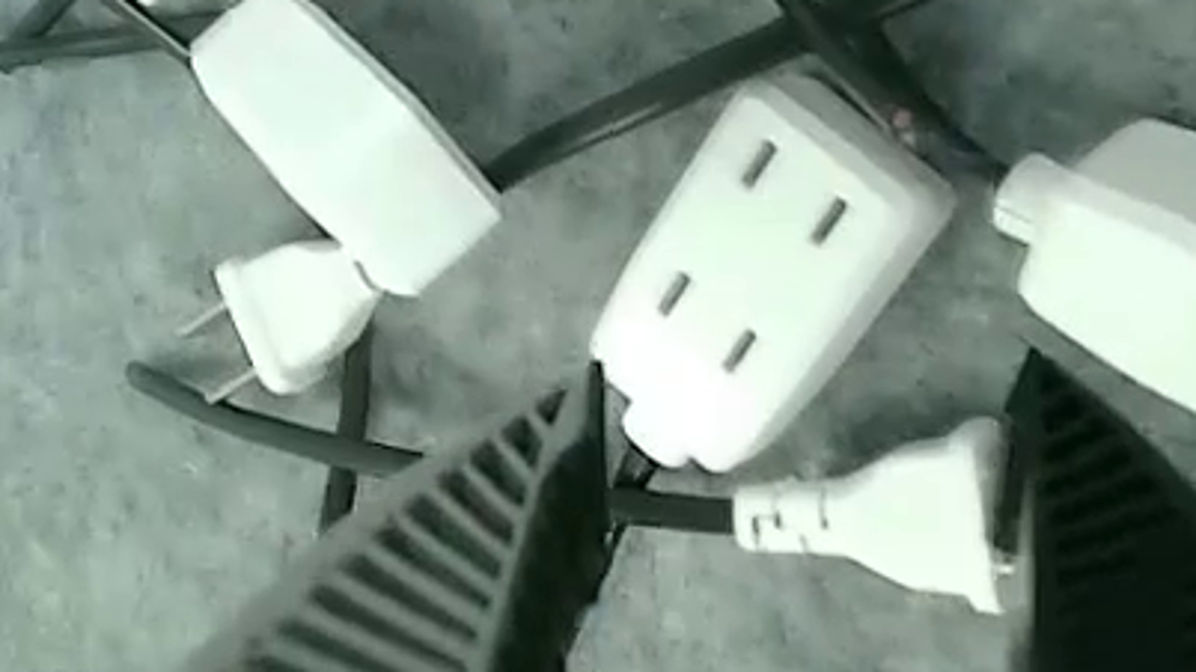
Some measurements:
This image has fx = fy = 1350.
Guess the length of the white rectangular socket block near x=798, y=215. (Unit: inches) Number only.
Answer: 2.1
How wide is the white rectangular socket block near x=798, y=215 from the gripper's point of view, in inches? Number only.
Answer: 1.2
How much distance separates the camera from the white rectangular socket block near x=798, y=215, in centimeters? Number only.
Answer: 17.0
